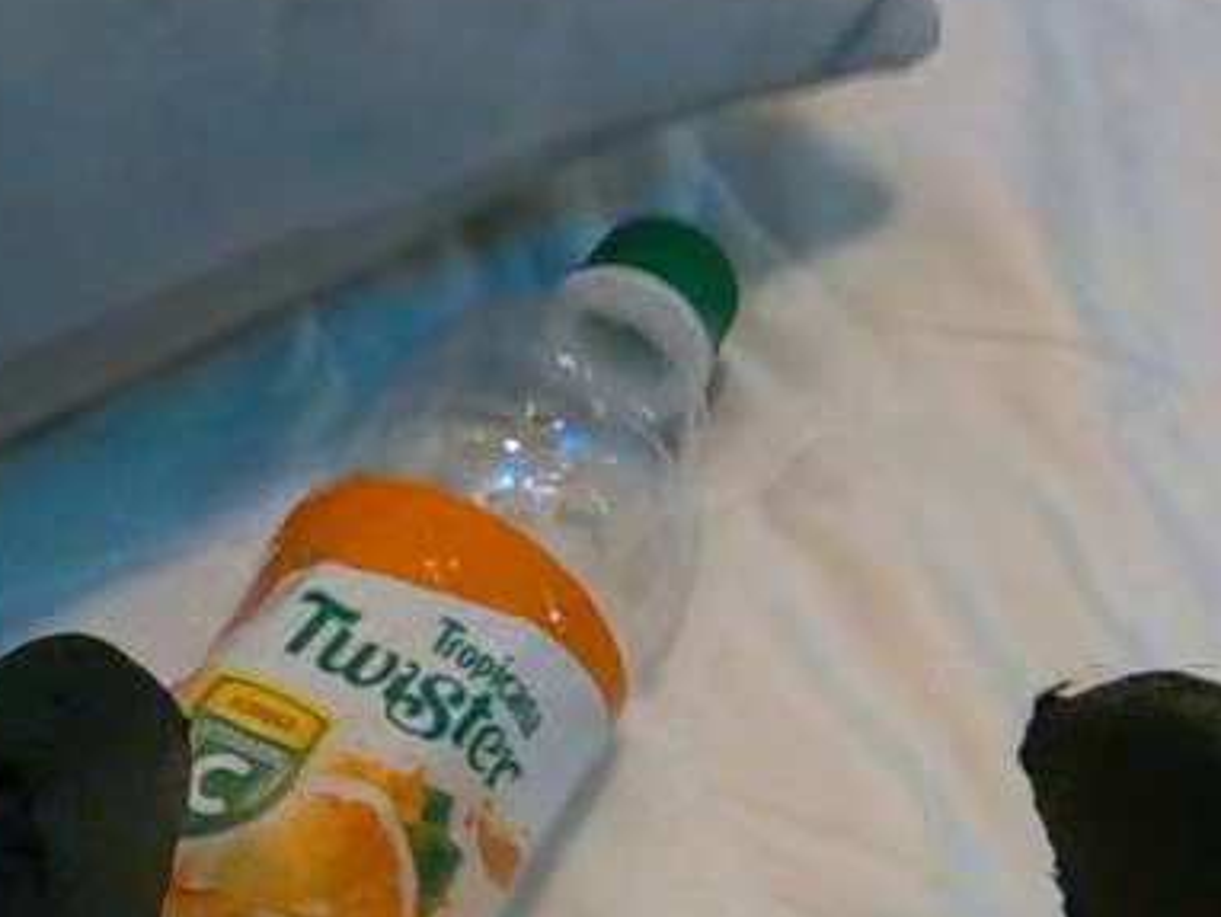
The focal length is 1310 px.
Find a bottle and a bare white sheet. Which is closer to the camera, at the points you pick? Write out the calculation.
Bottle: at (404, 704), depth ≈ 16.8 cm
Bare white sheet: at (1136, 346), depth ≈ 26.5 cm
Comparison: 16.8 < 26.5
Closer to the camera: bottle
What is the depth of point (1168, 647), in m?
0.228
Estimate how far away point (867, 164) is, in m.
0.292
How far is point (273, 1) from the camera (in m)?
0.160
